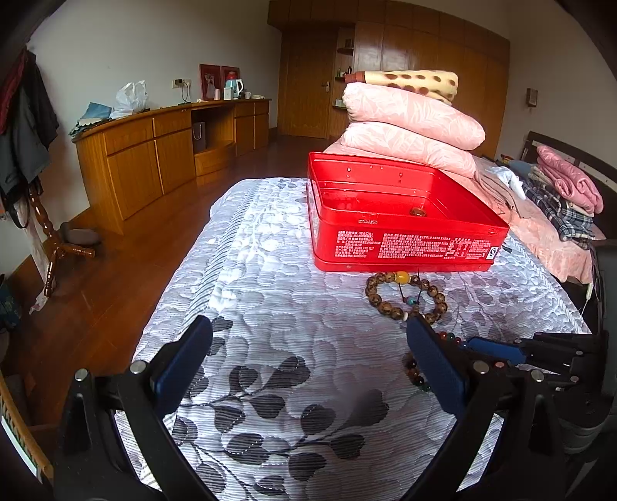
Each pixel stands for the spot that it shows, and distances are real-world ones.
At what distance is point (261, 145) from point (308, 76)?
69.19 inches

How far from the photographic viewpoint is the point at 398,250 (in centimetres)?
22.4

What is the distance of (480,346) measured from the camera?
147mm

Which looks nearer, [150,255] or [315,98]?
[150,255]

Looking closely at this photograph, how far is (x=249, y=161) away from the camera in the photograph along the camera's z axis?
2.229 metres

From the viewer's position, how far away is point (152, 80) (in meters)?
1.227

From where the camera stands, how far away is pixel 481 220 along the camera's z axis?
27.6cm

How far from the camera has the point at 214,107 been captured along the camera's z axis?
1.623 m

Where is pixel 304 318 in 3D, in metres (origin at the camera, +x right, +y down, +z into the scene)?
(-0.005, 0.052, 0.187)

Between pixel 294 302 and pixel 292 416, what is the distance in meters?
0.098

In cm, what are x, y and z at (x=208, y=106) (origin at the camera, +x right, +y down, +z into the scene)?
(-81.7, -117.1, 150.0)

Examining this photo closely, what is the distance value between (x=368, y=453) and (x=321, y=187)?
0.391m

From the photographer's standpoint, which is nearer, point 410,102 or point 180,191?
point 410,102

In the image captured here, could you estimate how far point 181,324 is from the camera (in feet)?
0.550

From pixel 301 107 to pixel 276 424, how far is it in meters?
4.168

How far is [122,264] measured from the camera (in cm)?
92.8

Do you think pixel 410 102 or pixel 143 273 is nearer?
pixel 410 102

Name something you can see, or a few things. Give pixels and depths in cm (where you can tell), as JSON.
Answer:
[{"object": "coat stand", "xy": [42, 216]}, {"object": "brown bracelet", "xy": [405, 299]}, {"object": "wooden floor", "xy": [116, 278], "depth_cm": 85.2}, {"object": "tin", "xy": [405, 247], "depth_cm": 22.2}, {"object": "wooden sideboard", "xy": [162, 158], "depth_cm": 126.4}]
